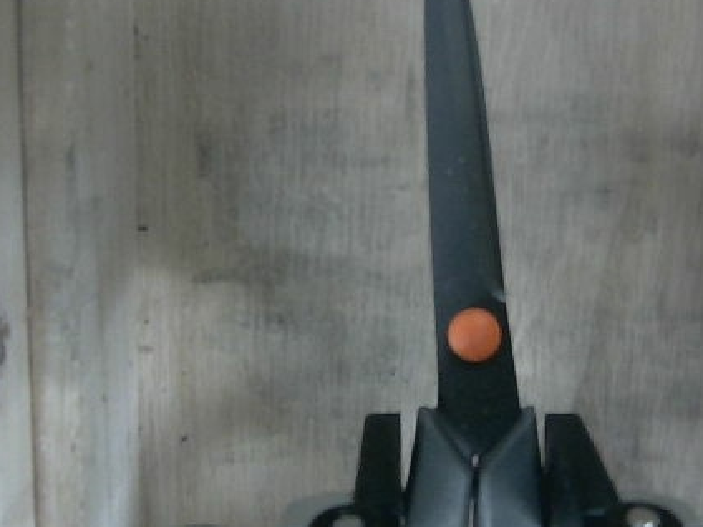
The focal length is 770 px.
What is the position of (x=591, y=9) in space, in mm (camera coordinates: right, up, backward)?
(56, 60, -174)

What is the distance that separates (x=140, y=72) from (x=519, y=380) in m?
0.118

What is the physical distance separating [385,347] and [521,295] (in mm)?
36

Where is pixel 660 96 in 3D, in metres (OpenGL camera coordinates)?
(0.074, 0.040, -0.177)

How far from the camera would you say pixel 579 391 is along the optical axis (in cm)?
19.2

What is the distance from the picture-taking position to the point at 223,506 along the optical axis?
20.1cm

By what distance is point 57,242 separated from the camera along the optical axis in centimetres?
15.5

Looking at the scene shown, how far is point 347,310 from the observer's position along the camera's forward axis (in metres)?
0.191

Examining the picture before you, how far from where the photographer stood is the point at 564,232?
0.605 feet

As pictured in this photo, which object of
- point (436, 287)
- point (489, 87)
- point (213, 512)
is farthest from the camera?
point (213, 512)

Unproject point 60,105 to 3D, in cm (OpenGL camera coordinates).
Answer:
(-5.5, 3.0, -15.1)

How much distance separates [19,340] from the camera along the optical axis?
0.497 ft

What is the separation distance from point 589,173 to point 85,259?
0.115 metres

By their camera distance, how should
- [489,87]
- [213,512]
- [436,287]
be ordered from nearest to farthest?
[436,287]
[489,87]
[213,512]

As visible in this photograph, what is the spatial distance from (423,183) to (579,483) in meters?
0.082

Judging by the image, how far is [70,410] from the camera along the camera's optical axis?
0.531 ft

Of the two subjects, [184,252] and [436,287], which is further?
[184,252]

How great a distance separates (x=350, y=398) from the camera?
19.5 centimetres

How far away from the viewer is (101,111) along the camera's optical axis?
164 mm

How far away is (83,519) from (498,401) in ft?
0.301

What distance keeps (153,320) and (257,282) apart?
0.027 metres

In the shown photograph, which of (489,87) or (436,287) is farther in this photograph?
(489,87)
